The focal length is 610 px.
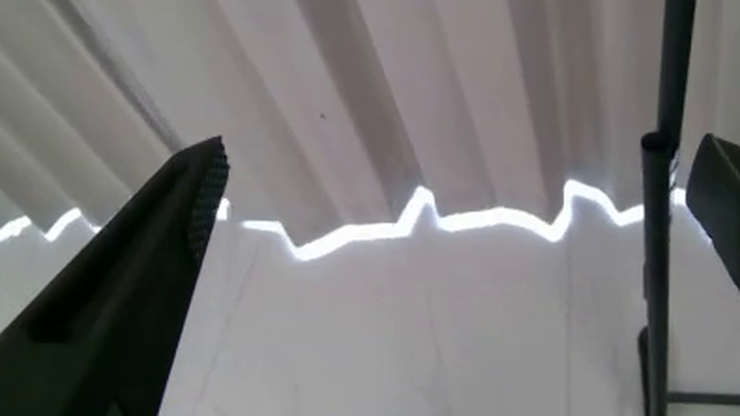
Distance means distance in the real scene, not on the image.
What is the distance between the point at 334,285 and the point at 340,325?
93 millimetres

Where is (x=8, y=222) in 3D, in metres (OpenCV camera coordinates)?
(-0.983, 0.036, 1.734)

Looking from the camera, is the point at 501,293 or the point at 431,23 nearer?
the point at 431,23

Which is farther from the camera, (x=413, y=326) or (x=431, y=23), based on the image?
(x=413, y=326)

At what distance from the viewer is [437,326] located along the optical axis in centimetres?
123.4

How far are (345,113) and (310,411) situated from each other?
1.903 ft

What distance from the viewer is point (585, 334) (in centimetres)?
113.9

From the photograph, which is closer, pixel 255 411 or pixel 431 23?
pixel 431 23

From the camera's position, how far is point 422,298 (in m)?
1.275

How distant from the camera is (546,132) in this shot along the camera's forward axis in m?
1.104

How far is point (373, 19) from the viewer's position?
0.988 metres

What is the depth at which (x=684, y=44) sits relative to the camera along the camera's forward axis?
1.384 feet

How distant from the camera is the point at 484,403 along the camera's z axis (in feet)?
3.699

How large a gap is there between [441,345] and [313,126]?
49.5cm

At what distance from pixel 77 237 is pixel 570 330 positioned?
49.13 inches

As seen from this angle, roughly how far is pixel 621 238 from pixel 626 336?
0.201 meters

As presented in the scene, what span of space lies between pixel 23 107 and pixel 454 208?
3.124 feet

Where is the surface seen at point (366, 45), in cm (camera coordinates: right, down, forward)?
(-0.6, -27.8, 104.1)

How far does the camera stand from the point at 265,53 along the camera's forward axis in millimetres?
1071

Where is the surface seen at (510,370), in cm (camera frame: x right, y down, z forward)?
(26.2, 30.1, 114.7)

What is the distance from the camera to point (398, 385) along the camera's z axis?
1.198 metres
